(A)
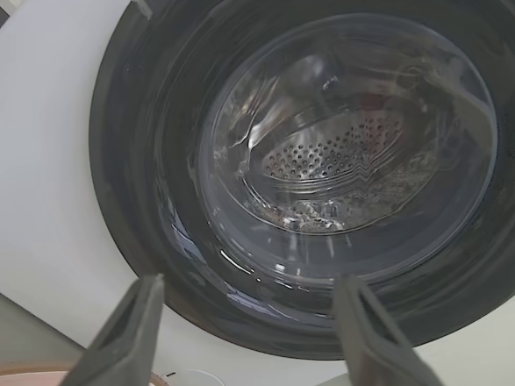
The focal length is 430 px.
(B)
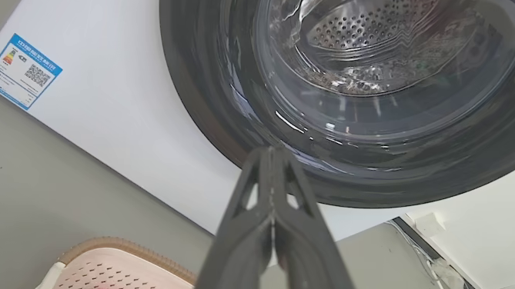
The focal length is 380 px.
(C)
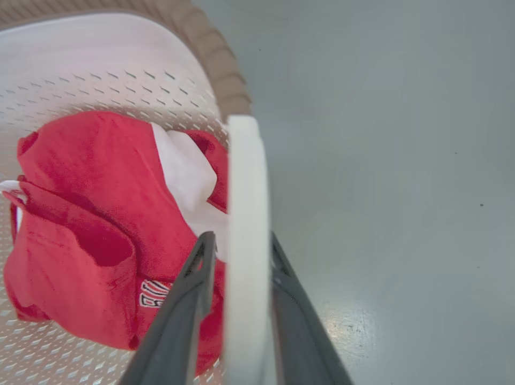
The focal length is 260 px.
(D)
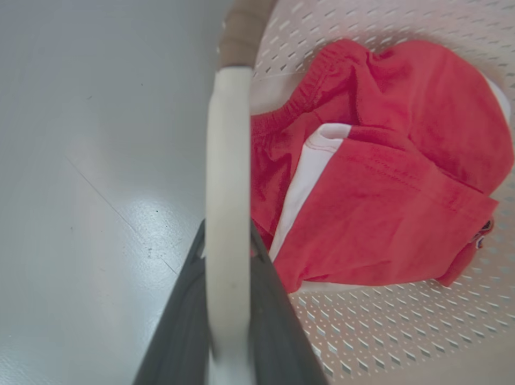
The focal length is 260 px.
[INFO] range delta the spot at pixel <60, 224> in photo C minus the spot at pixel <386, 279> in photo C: -0.052 m.
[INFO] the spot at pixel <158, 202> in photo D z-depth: 0.216 m.
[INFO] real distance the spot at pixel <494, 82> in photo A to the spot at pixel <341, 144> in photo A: 0.149 m.
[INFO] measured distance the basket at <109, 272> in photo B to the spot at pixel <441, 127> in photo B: 0.433 m.
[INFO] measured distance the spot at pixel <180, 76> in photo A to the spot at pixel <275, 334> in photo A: 0.318 m.
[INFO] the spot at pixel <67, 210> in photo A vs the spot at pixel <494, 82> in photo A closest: The spot at pixel <494, 82> in photo A.
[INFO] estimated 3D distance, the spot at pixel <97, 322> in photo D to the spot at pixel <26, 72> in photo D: 0.218 m.
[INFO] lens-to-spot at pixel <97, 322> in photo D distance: 0.226 m.
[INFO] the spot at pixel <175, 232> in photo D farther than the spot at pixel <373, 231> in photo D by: 0.056 m.
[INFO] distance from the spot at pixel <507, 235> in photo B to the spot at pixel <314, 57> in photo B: 1.334 m.
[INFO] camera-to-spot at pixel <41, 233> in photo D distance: 0.199 m.
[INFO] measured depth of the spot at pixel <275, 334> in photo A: 0.513 m.
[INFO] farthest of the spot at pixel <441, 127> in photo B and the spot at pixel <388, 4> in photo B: The spot at pixel <441, 127> in photo B.
